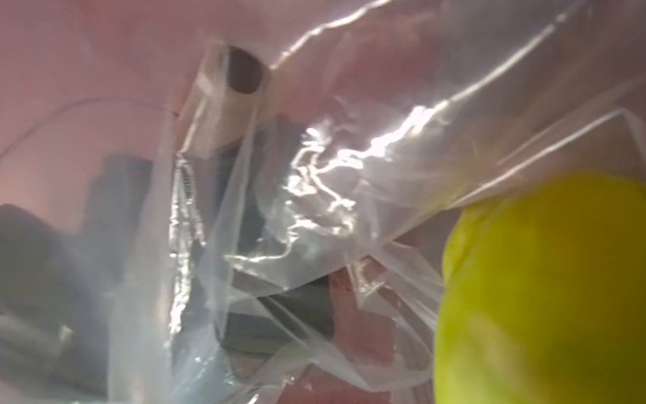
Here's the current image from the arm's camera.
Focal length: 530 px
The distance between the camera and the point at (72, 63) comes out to 529 millimeters.
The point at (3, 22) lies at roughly 515 millimeters from the camera.
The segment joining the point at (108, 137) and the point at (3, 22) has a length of 115 millimeters.
